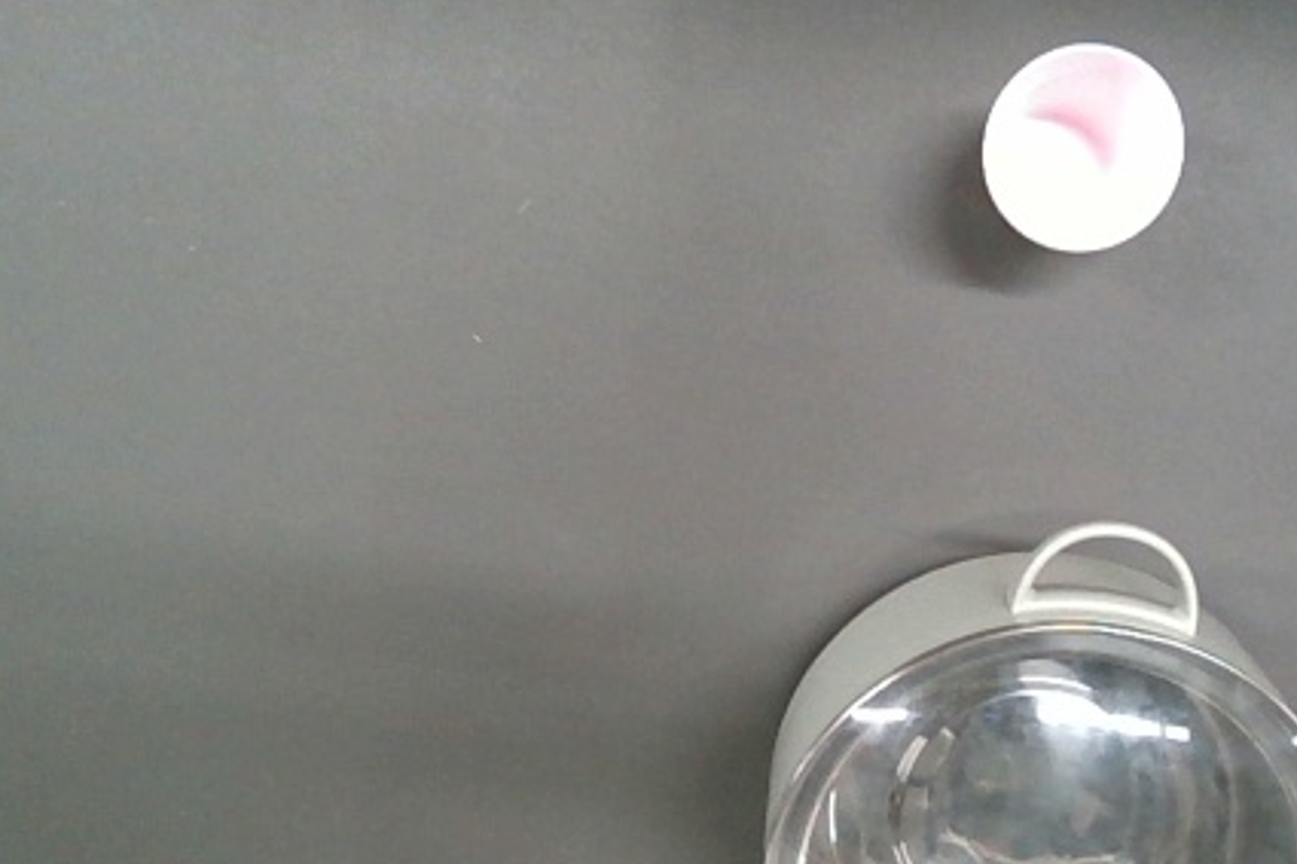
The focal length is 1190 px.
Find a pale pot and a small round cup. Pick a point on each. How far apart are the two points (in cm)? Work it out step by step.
Pale pot: at (862, 660), depth: about 49.5 cm
Small round cup: at (1081, 151), depth: about 52.8 cm
Gap in the image plane: about 24.7 cm
Depth gap = 52.8 - 49.5 = 3.3 cm
Total distance = sqrt(gap in the image plane^2 + depth gap^2) = sqrt(24.7^2 + 3.3^2) = 24.9 cm
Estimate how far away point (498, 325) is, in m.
0.556
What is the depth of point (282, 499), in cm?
57.9
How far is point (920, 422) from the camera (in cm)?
55.9
